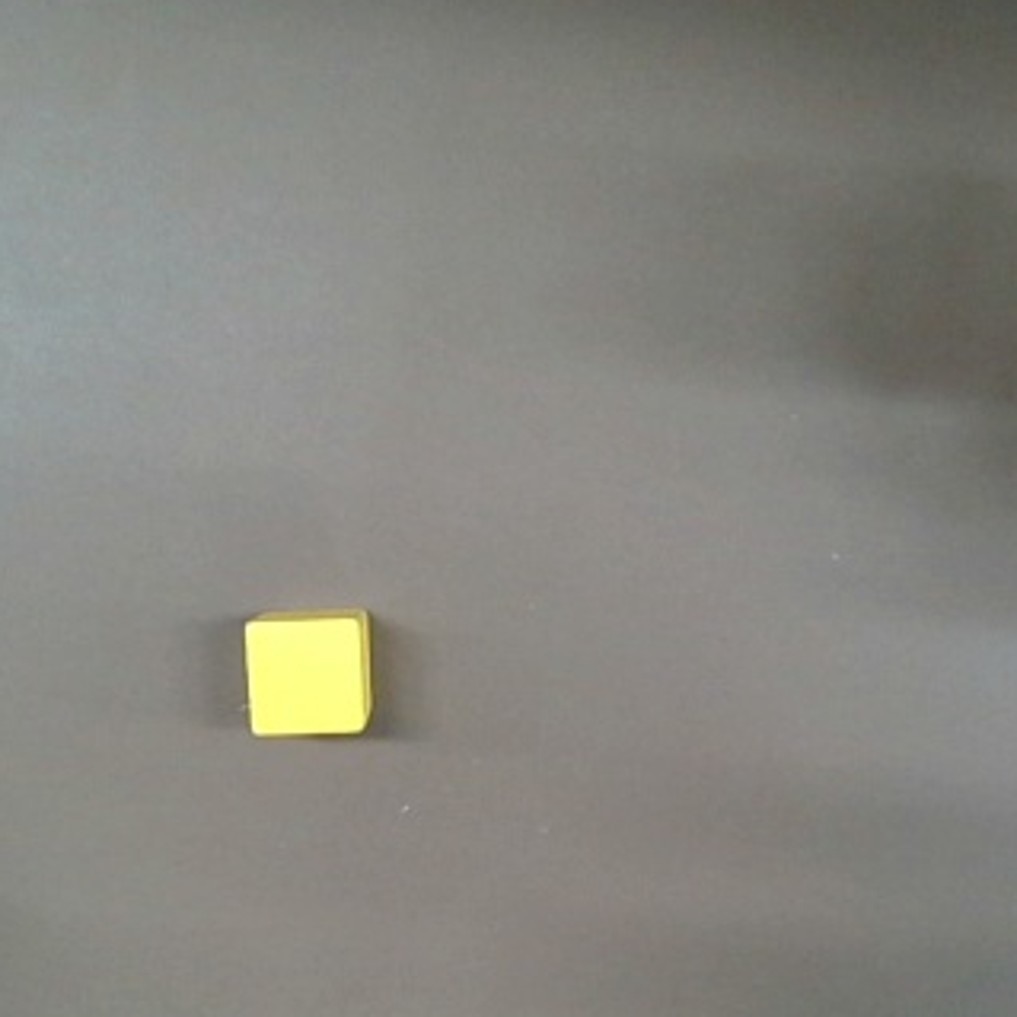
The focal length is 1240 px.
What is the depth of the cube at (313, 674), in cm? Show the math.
Actual span ≈ 5.6 cm
Edge pixels: (243, 674), (374, 674)
Span in pixels = 374 - 243 = 131 px
Distance from the camera = focal length × actual span / span in pixels = 1240 × 5.6 / 131 = 53.0 cm
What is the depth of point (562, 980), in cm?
60.4
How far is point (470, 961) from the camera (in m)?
0.603
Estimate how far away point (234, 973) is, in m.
0.605
